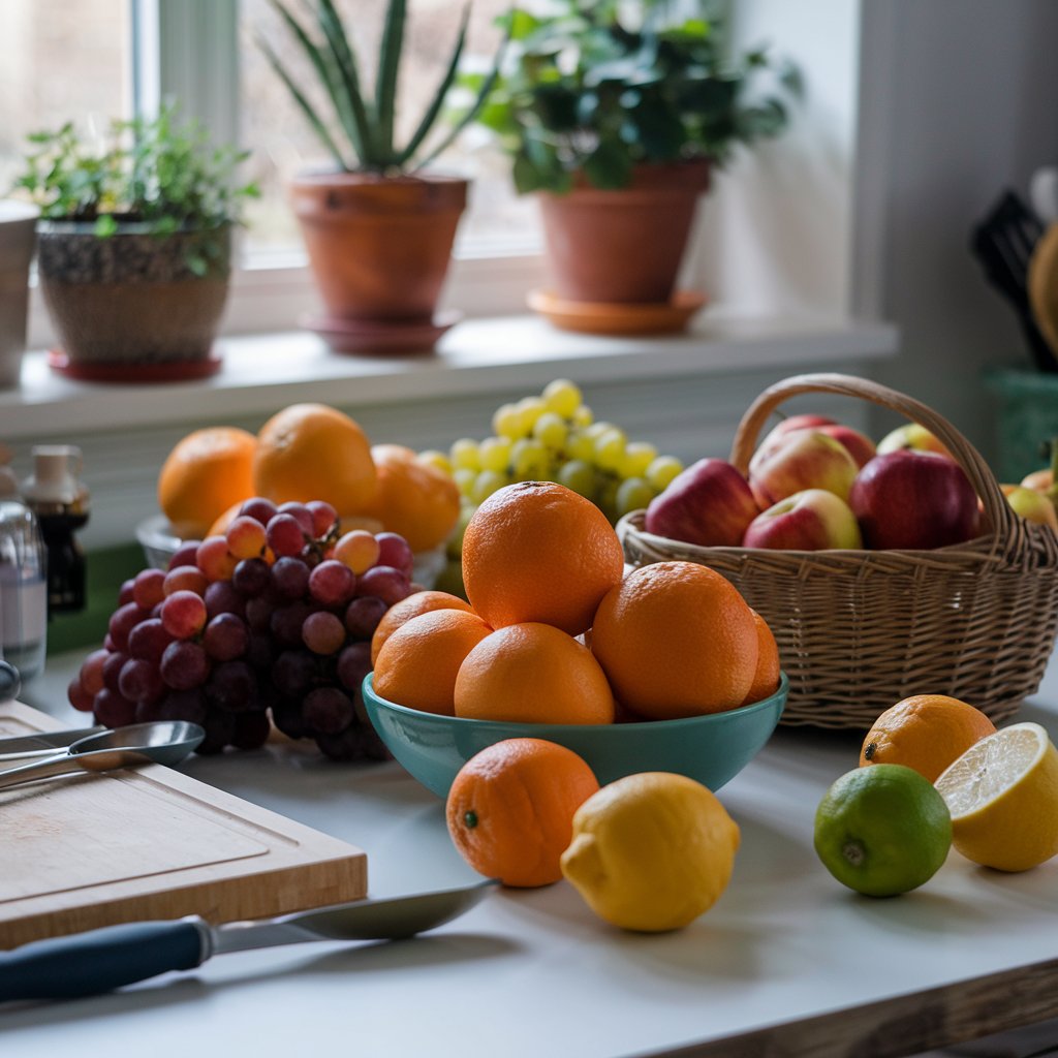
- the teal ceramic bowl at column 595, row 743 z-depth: 117 cm
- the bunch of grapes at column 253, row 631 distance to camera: 136 cm
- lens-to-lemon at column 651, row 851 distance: 108 cm
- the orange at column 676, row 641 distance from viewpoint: 118 cm
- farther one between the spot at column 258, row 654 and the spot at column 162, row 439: The spot at column 162, row 439
